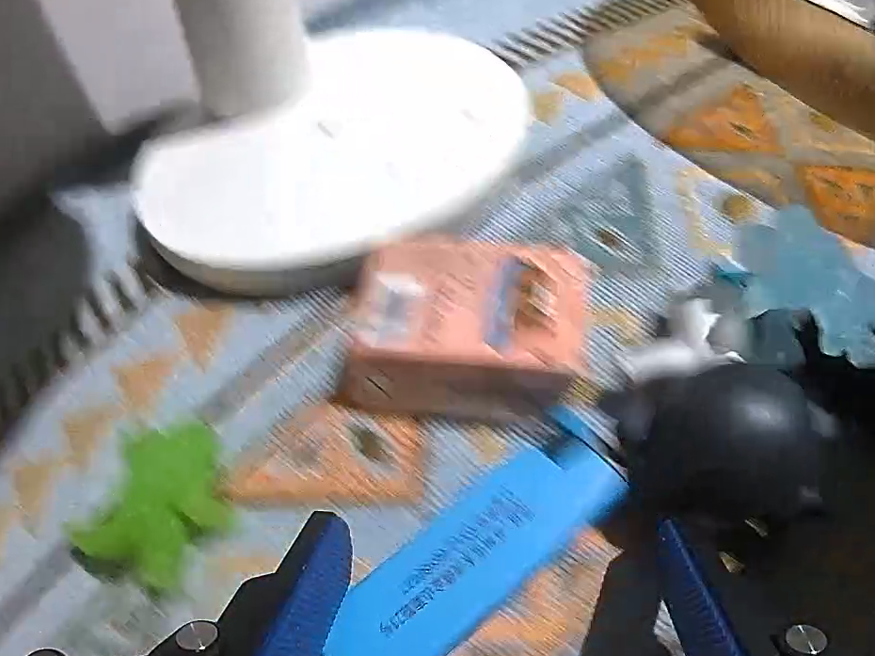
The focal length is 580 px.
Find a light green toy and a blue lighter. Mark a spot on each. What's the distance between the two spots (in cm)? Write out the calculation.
Light green toy: pixel (168, 502), depth ≈ 11.8 cm
Blue lighter: pixel (514, 519), depth ≈ 12.4 cm
Difference across the image ≈ 8.1 cm
Depth difference = 12.4 - 11.8 = 0.6 cm
Straight-line distance = sqrt(difference across the image^2 + depth difference^2) = sqrt(8.1^2 + 0.6^2) = 8.1 cm
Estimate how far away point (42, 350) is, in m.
0.161
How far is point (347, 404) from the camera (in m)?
0.150
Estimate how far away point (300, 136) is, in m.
0.190
